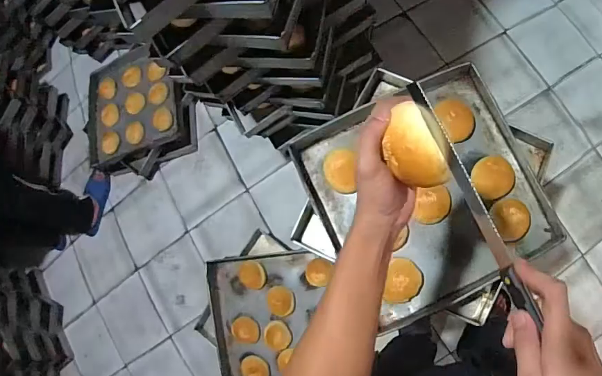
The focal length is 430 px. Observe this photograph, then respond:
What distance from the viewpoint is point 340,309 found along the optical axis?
420 mm

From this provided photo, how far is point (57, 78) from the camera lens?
1916 mm

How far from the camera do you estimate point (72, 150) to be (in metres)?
1.81

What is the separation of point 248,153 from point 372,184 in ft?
4.12

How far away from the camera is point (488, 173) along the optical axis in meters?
0.80

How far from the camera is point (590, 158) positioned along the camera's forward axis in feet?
4.36

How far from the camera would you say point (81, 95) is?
1.94 meters

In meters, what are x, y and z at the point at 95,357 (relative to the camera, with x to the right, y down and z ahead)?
(-0.927, 0.696, 1.610)

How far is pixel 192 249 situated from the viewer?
162.0 cm

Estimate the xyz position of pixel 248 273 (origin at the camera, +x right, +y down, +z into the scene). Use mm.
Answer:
(-179, 274, 1384)

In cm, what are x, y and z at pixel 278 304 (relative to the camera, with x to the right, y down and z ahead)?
(-8.2, 37.2, 136.5)

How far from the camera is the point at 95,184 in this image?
1.71 metres

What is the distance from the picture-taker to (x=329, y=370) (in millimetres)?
403
